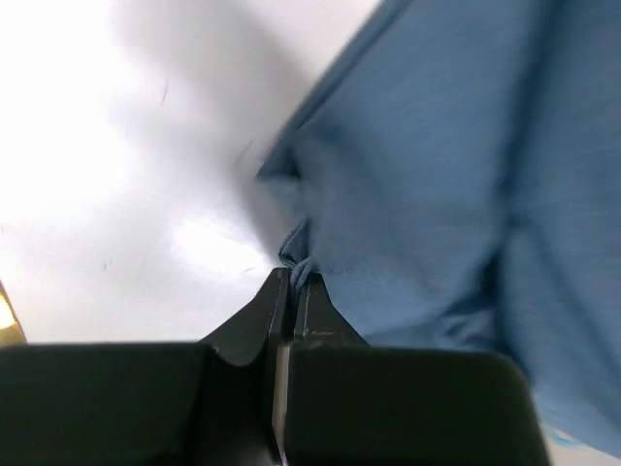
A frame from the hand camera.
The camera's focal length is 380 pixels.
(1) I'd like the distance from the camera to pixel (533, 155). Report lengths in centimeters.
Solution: 21.7 cm.
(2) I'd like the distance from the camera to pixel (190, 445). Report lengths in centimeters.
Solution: 3.9 cm.
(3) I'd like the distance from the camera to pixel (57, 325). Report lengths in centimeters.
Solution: 21.1 cm.
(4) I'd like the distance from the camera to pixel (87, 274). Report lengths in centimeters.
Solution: 20.0 cm.
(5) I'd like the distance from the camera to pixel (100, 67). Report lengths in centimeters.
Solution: 15.3 cm.
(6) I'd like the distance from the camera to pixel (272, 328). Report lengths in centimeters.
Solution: 8.9 cm.
